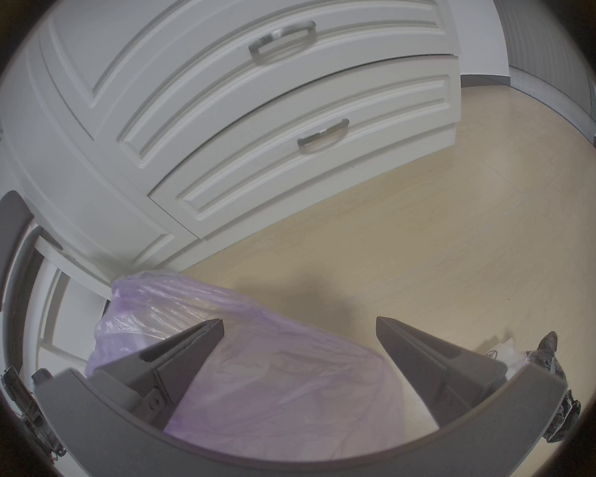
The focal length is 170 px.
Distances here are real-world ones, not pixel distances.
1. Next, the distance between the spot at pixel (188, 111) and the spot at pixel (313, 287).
About 39.0 centimetres.
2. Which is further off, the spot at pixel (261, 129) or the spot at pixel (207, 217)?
The spot at pixel (207, 217).
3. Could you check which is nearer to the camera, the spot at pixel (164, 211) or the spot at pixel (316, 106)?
The spot at pixel (316, 106).
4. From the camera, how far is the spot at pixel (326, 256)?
About 33.4 centimetres.
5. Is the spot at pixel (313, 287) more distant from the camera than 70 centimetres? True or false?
False.
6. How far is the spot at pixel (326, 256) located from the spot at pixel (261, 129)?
About 27.4 centimetres.
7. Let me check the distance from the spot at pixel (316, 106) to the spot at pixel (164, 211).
About 40.9 centimetres.
